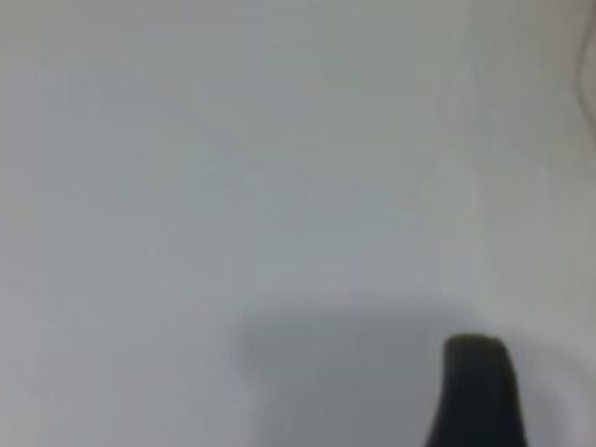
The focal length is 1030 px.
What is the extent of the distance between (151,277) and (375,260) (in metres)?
0.10

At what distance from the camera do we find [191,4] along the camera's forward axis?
0.47 m

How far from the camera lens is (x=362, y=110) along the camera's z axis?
45.4 centimetres

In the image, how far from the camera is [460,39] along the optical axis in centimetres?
45.3

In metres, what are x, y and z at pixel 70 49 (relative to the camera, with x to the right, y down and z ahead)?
(-0.103, -0.079, 0.475)

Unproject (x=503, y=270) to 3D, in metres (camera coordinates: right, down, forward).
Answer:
(0.088, 0.020, 0.437)

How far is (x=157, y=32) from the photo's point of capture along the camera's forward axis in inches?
18.54

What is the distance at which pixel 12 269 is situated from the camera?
0.47 m

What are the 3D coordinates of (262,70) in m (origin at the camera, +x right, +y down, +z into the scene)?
(-0.016, -0.069, 0.462)

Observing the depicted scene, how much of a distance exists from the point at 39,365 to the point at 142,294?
52 millimetres

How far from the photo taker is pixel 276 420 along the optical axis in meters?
0.44

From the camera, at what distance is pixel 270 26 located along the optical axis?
18.30 inches

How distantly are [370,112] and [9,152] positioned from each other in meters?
0.16

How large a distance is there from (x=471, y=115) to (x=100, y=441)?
0.692 ft

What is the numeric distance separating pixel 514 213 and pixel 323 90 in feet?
0.33

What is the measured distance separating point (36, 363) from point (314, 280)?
0.12m

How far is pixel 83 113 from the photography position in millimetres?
470

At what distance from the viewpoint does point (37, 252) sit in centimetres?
46.4
